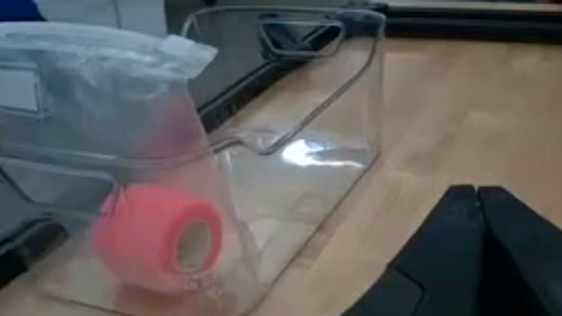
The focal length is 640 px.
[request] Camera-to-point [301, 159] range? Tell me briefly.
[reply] In camera coordinates, point [301, 159] has a depth of 20.4 inches.
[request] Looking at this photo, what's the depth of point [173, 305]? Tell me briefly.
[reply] From where the picture was taken, point [173, 305] is about 14.9 inches away.
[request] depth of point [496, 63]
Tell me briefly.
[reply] The z-distance from the camera to point [496, 63] is 25.7 inches.
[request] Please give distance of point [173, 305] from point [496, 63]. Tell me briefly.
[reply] distance from point [173, 305] to point [496, 63] is roughly 17.2 inches
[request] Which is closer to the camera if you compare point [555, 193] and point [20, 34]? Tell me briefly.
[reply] Depth-wise, of point [555, 193] and point [20, 34], the nearer is point [20, 34].
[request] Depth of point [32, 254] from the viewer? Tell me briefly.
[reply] In camera coordinates, point [32, 254] has a depth of 16.4 inches.
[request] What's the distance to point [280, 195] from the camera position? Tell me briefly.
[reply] The depth of point [280, 195] is 18.6 inches.
